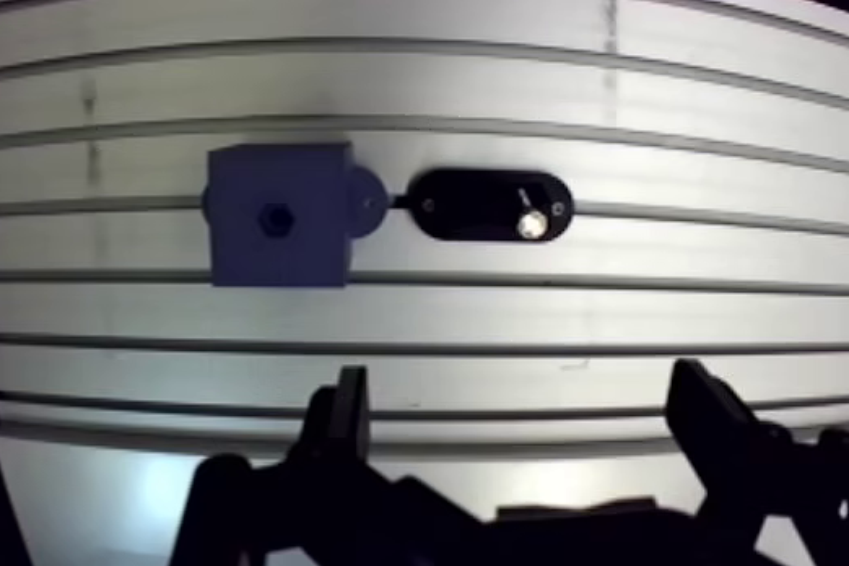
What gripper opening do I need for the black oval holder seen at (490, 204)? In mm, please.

46 millimeters

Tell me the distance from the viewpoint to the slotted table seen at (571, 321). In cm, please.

42.3 centimeters

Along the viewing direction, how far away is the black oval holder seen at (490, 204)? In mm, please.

386 millimeters

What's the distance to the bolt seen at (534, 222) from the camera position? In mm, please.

348 millimeters

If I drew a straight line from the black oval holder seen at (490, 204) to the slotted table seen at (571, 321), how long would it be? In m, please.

0.103 meters

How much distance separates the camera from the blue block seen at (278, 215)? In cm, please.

33.2 centimeters

